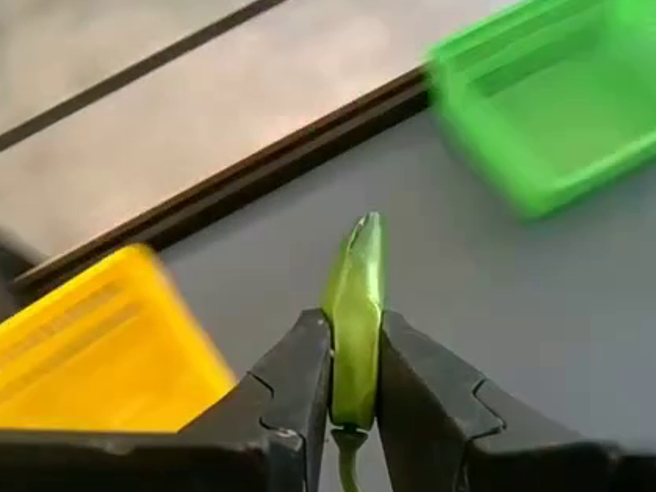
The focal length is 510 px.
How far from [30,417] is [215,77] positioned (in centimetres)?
147.1

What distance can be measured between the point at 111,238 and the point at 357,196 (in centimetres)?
15.3

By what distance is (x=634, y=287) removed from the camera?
27.4 centimetres

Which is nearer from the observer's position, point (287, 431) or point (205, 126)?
point (287, 431)

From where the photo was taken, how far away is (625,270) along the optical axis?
0.279m

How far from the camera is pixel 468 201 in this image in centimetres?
30.7

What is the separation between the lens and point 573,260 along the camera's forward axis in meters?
0.284

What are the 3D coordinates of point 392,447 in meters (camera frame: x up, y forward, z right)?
(-0.032, 0.080, 0.010)

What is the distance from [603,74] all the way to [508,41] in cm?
7.6

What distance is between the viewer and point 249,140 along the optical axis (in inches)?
56.59

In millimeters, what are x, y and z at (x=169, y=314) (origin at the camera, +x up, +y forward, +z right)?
(-32, 231, -74)

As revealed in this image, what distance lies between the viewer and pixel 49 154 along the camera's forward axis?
4.878 ft

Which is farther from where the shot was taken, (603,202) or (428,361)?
(603,202)

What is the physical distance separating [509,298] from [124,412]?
0.213 meters

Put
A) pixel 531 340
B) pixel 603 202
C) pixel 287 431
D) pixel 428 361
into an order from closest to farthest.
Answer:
pixel 287 431, pixel 428 361, pixel 531 340, pixel 603 202

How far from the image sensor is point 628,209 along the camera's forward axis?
0.967 ft

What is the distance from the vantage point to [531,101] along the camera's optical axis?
0.332m

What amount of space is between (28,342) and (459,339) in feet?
0.708

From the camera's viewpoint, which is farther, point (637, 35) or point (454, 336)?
point (637, 35)

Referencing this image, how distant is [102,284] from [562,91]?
11.78 inches

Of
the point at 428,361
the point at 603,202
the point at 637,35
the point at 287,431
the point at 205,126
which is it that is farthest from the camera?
the point at 205,126

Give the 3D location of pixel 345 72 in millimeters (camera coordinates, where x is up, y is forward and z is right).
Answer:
(515, 1522, 48)

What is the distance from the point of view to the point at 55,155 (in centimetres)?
148.1
